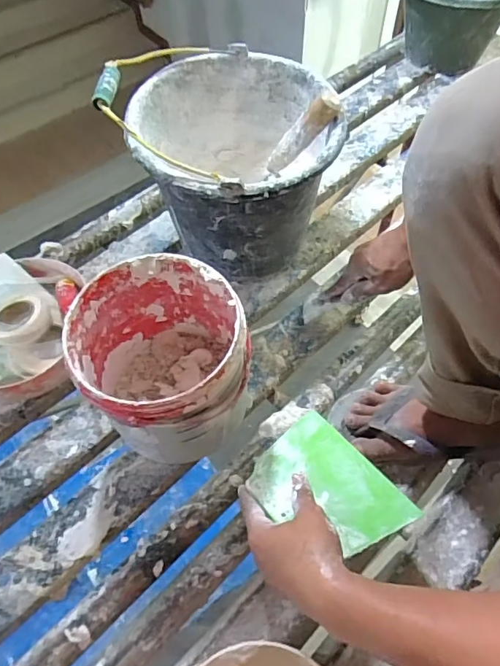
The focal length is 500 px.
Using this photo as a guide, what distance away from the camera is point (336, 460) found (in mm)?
569

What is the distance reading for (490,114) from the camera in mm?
307

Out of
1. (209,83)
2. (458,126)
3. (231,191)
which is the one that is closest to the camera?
(458,126)

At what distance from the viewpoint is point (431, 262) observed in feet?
1.25

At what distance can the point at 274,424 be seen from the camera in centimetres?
64.0

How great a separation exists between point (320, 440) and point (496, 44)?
41.38 inches

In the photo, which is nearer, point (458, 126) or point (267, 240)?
point (458, 126)

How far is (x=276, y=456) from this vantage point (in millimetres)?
579

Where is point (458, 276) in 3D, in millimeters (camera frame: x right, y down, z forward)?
(159, -43, 373)

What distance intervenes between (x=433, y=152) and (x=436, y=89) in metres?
0.81

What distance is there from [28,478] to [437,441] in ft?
1.61

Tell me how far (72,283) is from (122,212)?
7.13 inches

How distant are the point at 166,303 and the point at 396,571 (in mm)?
408

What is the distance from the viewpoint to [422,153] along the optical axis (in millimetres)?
351

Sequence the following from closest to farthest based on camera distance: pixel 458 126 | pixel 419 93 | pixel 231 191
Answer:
pixel 458 126, pixel 231 191, pixel 419 93

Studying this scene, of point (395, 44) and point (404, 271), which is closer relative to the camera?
point (404, 271)

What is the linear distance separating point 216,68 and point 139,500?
58.1 centimetres

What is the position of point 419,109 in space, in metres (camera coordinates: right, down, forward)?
(0.340, -0.450, 0.966)

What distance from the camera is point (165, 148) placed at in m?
0.70

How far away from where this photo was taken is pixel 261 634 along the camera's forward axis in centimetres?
55.1

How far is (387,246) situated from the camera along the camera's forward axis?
0.62m

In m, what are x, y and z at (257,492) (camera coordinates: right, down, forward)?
(0.008, 0.170, 0.549)

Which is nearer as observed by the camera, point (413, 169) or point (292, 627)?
point (413, 169)
